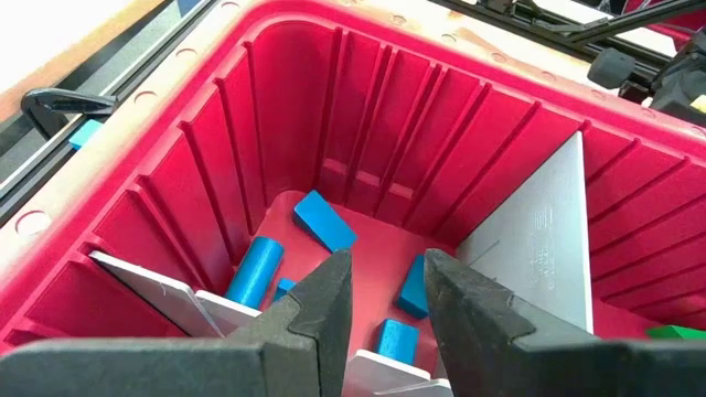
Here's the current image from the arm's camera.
Tell me the sideways distance I'd have to cover to line up with the blue blocks. (Unit: centimeters) No need to be exact. Use signs: + is left.
+4
how much further does the gripper need to advance to be level with the blue blocks
(Unit: centimeters) No need to be exact.
23
